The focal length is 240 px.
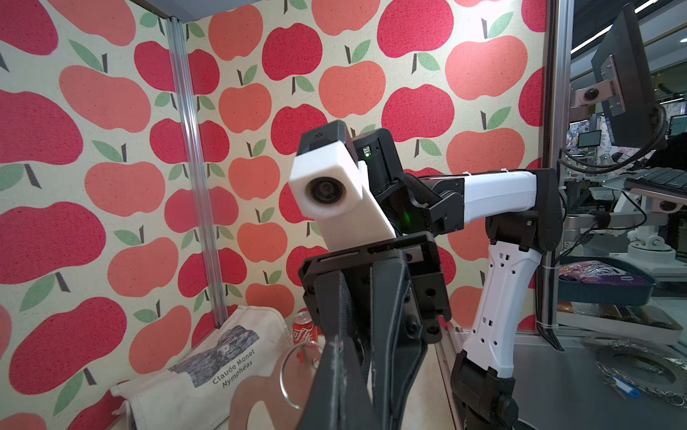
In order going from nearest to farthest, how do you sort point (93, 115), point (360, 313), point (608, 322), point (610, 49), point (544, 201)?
point (360, 313) < point (544, 201) < point (610, 49) < point (93, 115) < point (608, 322)

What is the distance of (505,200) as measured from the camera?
352mm

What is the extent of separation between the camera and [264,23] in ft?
2.328

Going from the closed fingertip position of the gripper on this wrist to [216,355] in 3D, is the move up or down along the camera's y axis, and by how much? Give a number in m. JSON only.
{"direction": "down", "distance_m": 0.271}

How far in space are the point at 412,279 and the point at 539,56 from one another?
71.6 centimetres

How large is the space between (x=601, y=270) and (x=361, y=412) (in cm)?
94.0

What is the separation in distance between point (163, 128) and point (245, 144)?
0.786 feet

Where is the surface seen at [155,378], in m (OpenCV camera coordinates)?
(-0.412, 0.355, 0.543)

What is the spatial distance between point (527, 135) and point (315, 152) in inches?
27.86

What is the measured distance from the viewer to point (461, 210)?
26.6 cm

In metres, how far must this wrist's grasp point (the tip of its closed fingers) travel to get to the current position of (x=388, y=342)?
0.032

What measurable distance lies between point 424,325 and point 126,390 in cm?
69.4

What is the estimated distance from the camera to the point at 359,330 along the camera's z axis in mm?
160

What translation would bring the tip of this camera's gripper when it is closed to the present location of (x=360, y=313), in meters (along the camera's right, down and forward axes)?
(0.017, 0.017, 0.075)

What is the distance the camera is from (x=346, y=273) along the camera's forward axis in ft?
0.525

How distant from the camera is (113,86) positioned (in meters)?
0.609

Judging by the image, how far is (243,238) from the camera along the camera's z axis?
833 millimetres

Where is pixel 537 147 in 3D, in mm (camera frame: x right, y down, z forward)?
(508, -149, 609)

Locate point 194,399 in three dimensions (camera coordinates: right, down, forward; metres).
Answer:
(-0.289, 0.355, 0.482)

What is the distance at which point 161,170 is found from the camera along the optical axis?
0.716 metres

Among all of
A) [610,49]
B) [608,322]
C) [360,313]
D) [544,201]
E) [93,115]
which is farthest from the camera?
[608,322]

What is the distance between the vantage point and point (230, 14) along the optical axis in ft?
2.397

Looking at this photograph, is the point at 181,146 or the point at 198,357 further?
the point at 181,146

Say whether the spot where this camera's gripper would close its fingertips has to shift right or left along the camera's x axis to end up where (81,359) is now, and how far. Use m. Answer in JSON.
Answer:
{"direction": "left", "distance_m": 0.545}

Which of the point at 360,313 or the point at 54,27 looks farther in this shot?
the point at 54,27

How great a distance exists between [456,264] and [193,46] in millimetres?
1035

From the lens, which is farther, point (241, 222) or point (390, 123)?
point (241, 222)
